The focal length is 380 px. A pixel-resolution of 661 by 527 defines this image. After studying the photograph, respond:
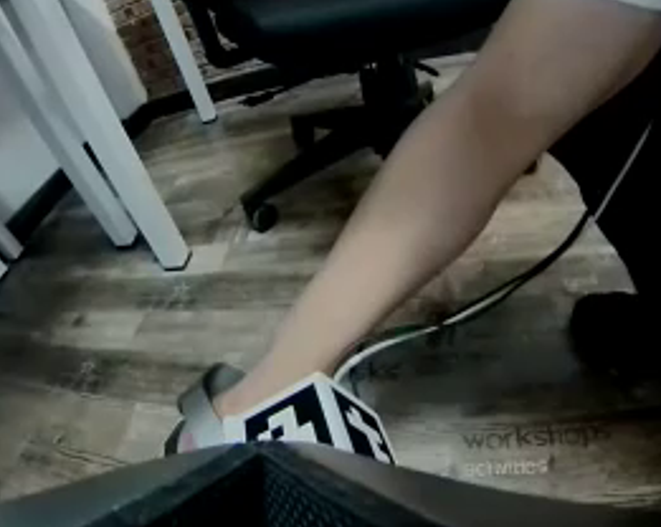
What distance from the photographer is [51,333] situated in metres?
0.721

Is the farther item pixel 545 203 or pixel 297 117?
pixel 297 117

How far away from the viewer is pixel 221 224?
34.79 inches

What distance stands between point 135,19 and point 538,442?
1.850 m

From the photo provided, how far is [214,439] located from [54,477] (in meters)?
0.519

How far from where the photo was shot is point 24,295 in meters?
0.846

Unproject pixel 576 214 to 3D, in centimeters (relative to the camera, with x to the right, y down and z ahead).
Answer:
(46.6, -9.0, 69.0)

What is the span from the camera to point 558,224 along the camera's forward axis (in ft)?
2.234

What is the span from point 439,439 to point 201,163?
3.391 feet

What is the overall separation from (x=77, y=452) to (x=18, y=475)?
0.433 feet

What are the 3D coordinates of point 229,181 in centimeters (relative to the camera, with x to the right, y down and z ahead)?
(-27.7, -23.1, 102.7)

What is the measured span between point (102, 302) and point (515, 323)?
0.809m

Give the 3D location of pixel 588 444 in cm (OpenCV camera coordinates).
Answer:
(32.3, 21.8, 42.2)

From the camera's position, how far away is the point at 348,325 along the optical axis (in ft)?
0.844

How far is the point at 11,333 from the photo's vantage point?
0.743 m

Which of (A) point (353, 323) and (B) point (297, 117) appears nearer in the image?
(A) point (353, 323)

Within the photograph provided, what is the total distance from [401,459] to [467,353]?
178 mm

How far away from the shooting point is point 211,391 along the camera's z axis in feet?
0.815

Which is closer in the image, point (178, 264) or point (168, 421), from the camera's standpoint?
point (168, 421)

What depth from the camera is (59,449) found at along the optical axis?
51.2 centimetres

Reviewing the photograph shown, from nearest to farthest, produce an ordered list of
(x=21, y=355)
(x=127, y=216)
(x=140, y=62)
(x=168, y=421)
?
(x=168, y=421) < (x=21, y=355) < (x=127, y=216) < (x=140, y=62)

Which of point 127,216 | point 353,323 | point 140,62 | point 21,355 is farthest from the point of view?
point 140,62

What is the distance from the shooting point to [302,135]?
41.89 inches
